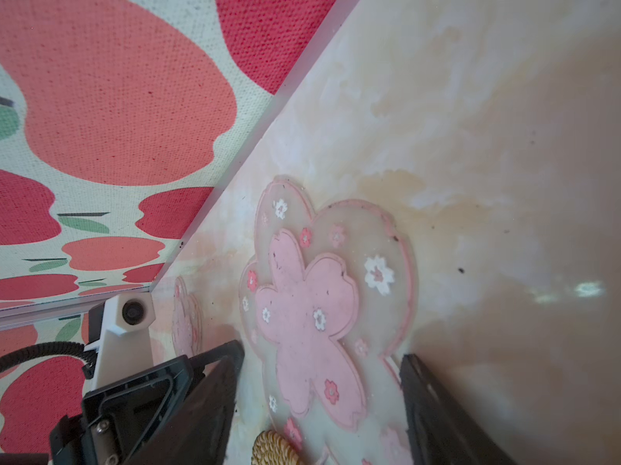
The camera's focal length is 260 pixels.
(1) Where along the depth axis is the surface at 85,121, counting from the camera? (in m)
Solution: roughly 0.19 m
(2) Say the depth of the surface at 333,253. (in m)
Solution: roughly 0.13 m
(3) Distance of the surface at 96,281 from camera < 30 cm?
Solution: no
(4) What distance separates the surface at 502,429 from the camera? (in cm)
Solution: roughly 8 cm
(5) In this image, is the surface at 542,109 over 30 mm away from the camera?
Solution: yes
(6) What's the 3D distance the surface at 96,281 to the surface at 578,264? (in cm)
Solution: roughly 74 cm
